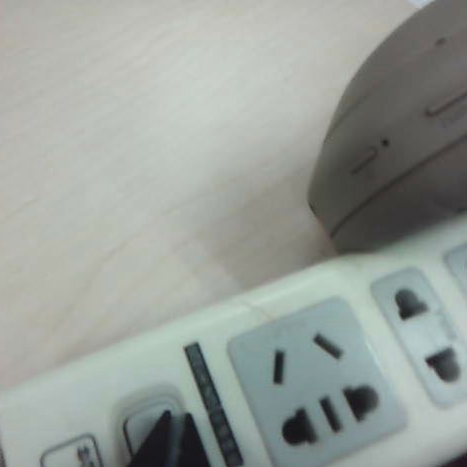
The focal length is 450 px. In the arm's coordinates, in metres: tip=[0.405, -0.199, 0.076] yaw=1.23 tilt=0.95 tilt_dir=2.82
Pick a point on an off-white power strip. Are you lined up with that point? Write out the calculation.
Off-white power strip: pixel (312, 340)
Spot straight below the gripper: (193, 433)
Gap right in the image ≈ 0.031 m
Gap up in the image ≈ 0.020 m
Image right, in the arm's axes = (cos(yaw), sin(yaw)) = (cos(1.23), sin(1.23)) = (0.334, 0.942)
Image up, in the arm's axes = (-sin(yaw), cos(yaw)) = (-0.942, 0.334)
Move = gap right × image right + gap up × image up = 0.031 × (0.334, 0.942) + 0.020 × (-0.942, 0.334) = (-0.008, 0.036) m
New position = tip + move = (0.405, -0.199) + (-0.008, 0.036) = (0.397, -0.163) m
Length of the move = √((-0.008)² + 0.036²) = 0.037 m
Lined up (within 0.02 m)? 0.037 ≥ 0.02, so no
